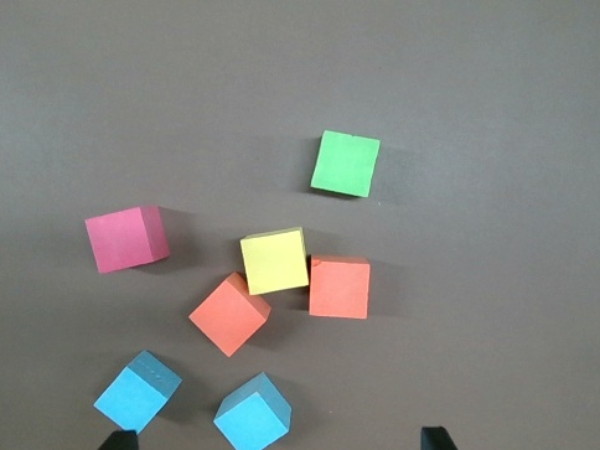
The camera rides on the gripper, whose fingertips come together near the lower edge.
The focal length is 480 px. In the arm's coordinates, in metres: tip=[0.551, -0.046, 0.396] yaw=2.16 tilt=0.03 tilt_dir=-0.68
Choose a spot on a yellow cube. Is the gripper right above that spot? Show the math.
Yellow cube: pixel (275, 258)
Where the gripper would land: (308, 276)
Gap right in the image ≈ -0.033 m
Gap up in the image ≈ 0.019 m
Image right, in the arm's axes = (cos(yaw), sin(yaw)) = (cos(2.16), sin(2.16)) = (-0.556, 0.831)
Image up, in the arm's axes = (-sin(yaw), cos(yaw)) = (-0.831, -0.556)
Move = gap right × image right + gap up × image up = -0.033 × (-0.556, 0.831) + 0.019 × (-0.831, -0.556) = (0.003, -0.038) m
New position = tip + move = (0.551, -0.046) + (0.003, -0.038) = (0.554, -0.084) m
Distance to move = √(0.003² + (-0.038)²) = 0.038 m
Lined up (within 0.02 m)? 0.038 ≥ 0.02, so no
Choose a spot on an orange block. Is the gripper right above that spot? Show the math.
Orange block: pixel (231, 314)
Where the gripper would land: (308, 276)
Gap right in the image ≈ -0.082 m
Gap up in the image ≈ -0.040 m
Image right, in the arm's axes = (cos(yaw), sin(yaw)) = (cos(2.16), sin(2.16)) = (-0.556, 0.831)
Image up, in the arm's axes = (-sin(yaw), cos(yaw)) = (-0.831, -0.556)
Move = gap right × image right + gap up × image up = -0.082 × (-0.556, 0.831) + (-0.040) × (-0.831, -0.556) = (0.079, -0.046) m
New position = tip + move = (0.551, -0.046) + (0.079, -0.046) = (0.630, -0.092) m
Distance to move = √(0.079² + (-0.046)²) = 0.091 m
Lined up (within 0.02 m)? 0.091 ≥ 0.02, so no
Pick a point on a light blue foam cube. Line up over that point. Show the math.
Light blue foam cube: pixel (253, 418)
Where the gripper would land: (308, 276)
Gap right in the image ≈ -0.061 m
Gap up in the image ≈ -0.159 m
Image right, in the arm's axes = (cos(yaw), sin(yaw)) = (cos(2.16), sin(2.16)) = (-0.556, 0.831)
Image up, in the arm's axes = (-sin(yaw), cos(yaw)) = (-0.831, -0.556)
Move = gap right × image right + gap up × image up = -0.061 × (-0.556, 0.831) + (-0.159) × (-0.831, -0.556) = (0.166, 0.038) m
New position = tip + move = (0.551, -0.046) + (0.166, 0.038) = (0.717, -0.008) m
Distance to move = √(0.166² + 0.038²) = 0.170 m
Lined up already (within 0.02 m)? 0.170 ≥ 0.02, so no
